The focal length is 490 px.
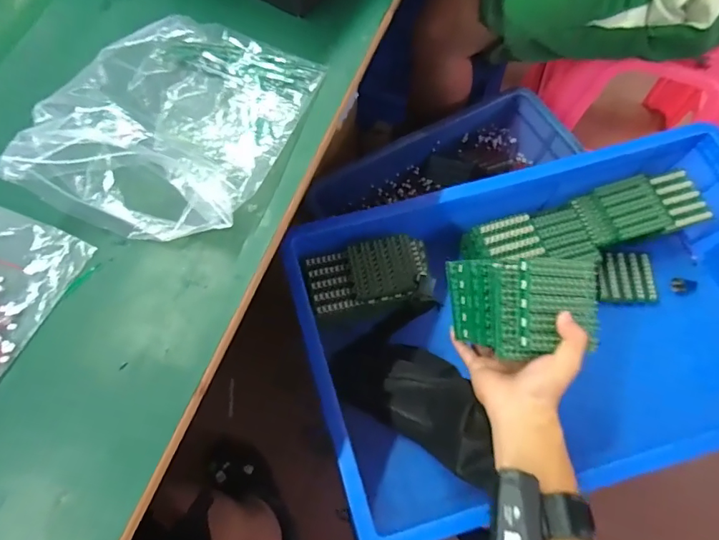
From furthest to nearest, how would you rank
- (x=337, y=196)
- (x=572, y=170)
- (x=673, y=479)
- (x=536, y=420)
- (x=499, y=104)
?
(x=673, y=479), (x=499, y=104), (x=337, y=196), (x=572, y=170), (x=536, y=420)

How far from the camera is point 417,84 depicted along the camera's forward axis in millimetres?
940

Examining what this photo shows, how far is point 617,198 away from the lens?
755 millimetres

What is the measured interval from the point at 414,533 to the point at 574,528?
17.1 centimetres

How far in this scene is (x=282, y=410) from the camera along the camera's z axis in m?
0.991

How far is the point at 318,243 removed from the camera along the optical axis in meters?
0.660

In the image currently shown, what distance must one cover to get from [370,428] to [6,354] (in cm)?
47.9

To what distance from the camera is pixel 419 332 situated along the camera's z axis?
75.9 centimetres

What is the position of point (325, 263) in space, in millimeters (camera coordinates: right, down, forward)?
(-49, -9, 699)

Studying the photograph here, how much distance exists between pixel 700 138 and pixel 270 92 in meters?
0.655

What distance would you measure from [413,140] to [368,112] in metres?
0.268

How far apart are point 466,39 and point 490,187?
29.6 cm

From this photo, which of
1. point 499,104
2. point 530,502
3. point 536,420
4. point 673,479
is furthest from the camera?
point 673,479

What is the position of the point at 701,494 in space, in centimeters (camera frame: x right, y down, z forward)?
(79.0, 52.2, 120.5)

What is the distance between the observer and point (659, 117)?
1.377 metres

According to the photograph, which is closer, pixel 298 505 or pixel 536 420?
pixel 536 420

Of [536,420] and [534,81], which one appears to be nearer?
[536,420]

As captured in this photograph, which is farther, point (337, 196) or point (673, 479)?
point (673, 479)

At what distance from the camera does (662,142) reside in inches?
29.65

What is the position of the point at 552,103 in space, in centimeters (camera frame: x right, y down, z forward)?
(39.3, -34.1, 104.0)

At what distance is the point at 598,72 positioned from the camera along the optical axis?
962 millimetres

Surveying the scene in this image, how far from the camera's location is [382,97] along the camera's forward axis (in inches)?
44.67

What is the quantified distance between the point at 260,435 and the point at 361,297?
0.503 meters
